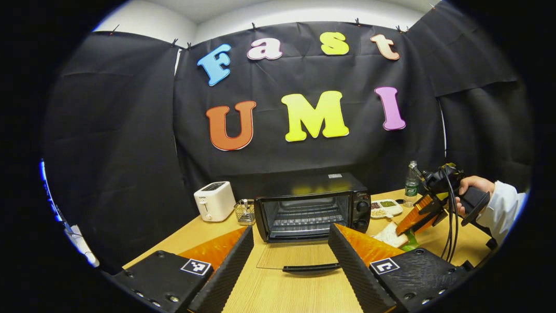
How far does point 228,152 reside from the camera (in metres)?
0.862

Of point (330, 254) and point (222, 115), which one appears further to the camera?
point (222, 115)

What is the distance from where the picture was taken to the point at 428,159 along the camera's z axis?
2.218 feet

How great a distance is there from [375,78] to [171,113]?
1204 mm

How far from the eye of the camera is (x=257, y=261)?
366 millimetres

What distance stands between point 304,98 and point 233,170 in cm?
57.8

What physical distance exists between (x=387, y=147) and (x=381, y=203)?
0.361 meters

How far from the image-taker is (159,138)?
2.417ft

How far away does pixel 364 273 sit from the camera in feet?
0.186

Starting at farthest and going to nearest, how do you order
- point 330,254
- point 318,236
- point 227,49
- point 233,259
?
point 227,49, point 318,236, point 330,254, point 233,259

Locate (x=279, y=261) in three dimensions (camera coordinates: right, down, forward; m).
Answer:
(-0.005, 0.319, 0.362)

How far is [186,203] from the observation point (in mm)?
860

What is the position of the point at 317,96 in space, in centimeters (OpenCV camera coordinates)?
(20.5, -36.7, 81.1)

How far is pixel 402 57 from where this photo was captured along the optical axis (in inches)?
24.49

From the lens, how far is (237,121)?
0.860 m

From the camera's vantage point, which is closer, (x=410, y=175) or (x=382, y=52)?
(x=410, y=175)

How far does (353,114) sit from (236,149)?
2.132 ft

